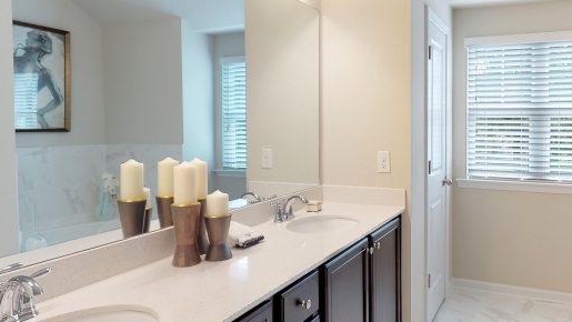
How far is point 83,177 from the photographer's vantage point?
5.18ft

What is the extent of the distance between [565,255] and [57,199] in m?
3.23

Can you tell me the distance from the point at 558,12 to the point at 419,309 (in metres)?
2.34

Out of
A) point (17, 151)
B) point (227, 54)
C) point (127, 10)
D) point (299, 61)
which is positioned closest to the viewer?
point (17, 151)

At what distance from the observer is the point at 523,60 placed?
10.3ft

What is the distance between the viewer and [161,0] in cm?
182

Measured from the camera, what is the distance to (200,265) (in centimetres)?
165

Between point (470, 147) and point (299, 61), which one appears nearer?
point (299, 61)

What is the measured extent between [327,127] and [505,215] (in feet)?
5.67

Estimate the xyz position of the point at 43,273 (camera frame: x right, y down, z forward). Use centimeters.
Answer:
(-63, 30, 138)

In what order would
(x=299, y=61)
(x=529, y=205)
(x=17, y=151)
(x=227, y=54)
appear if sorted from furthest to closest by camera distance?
(x=529, y=205) → (x=299, y=61) → (x=227, y=54) → (x=17, y=151)

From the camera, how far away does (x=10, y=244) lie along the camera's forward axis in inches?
55.2

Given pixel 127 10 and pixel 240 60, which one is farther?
pixel 240 60

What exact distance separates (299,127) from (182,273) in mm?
1183

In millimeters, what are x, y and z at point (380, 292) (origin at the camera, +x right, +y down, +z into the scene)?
(474, 632, 2170)

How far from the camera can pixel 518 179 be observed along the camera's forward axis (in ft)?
10.7

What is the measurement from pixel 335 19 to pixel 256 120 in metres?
0.79

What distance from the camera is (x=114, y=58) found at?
164 cm

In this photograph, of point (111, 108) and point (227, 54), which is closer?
point (111, 108)

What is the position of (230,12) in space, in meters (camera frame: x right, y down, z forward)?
(-0.24, -0.69, 2.13)

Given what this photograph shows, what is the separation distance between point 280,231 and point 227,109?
61 cm

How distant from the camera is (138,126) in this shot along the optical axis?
1705 millimetres

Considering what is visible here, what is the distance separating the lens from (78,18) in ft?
5.09
